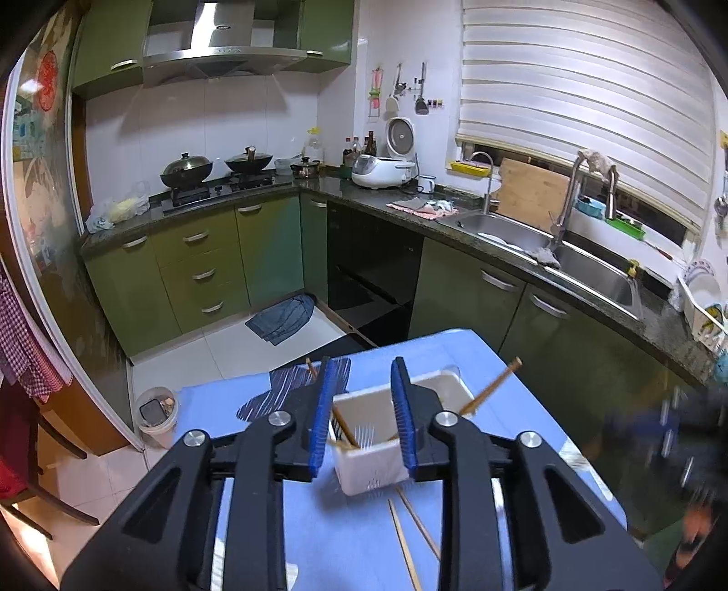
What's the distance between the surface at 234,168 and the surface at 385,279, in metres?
1.124 metres
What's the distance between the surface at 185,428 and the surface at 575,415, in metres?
1.058 metres
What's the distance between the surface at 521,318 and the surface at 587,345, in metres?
0.236 metres
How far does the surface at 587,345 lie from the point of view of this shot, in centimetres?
60.0 centimetres
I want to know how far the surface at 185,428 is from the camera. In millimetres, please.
351 millimetres
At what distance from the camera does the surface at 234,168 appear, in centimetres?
142.0 centimetres
